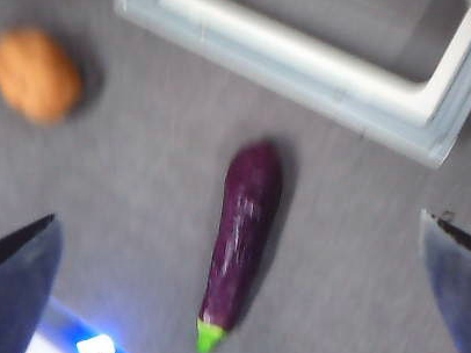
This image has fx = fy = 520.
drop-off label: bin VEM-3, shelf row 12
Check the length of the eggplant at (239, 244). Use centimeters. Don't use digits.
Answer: Fifteen centimetres.
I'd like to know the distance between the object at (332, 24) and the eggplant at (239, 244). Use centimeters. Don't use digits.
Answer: Twenty centimetres.
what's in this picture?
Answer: a purple eggplant lying on a grey surface, with a roundish orange-brown object and part of a white and pale grey frame or container nearby.
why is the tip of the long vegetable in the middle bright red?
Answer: it's bright green, not red
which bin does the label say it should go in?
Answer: it should go in bin VEM-3.
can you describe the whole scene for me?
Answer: a shiny purple eggplant with a green end lies on a grey surface, with a roundish orange-brown item at the upper left and the corner of a white and pale grey frame or container at the upper right. blurry gripper fingers poke in from the left and right edges, and there's a bright blue-white glow at the lower left.
